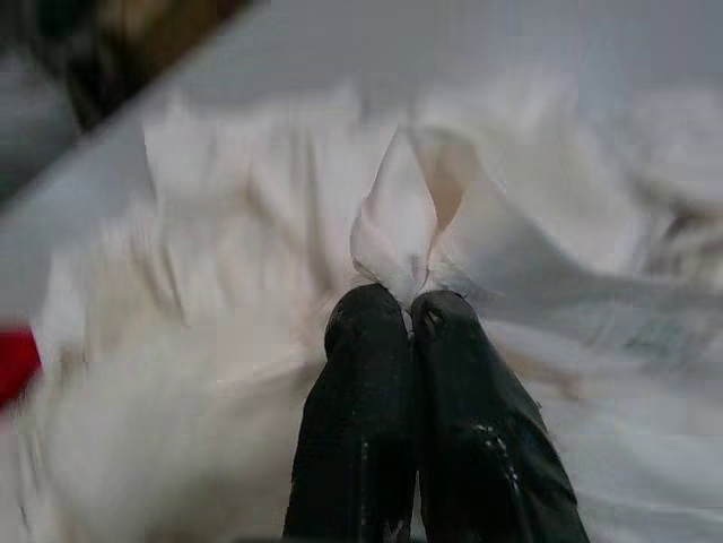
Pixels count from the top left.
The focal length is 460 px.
What depth would a depth sensor at the camera report for pixel column 421, row 183?
[A] 100 mm
[B] 145 mm
Answer:
A
What depth does the camera see pixel column 415, row 306 at?
[A] 159 mm
[B] 87 mm
[C] 291 mm
Answer:
B
What's the z-distance of pixel column 526, row 249 from the camera?
[A] 97 mm
[B] 156 mm
Answer:
A
Tell me: pixel column 412, row 213 or pixel column 447, row 508, which is nearer the camera?
[A] pixel column 447, row 508
[B] pixel column 412, row 213
Answer:
A
Guess how far pixel column 514, row 226 is from the lens.
[A] 218 mm
[B] 96 mm
[C] 145 mm
Answer:
B
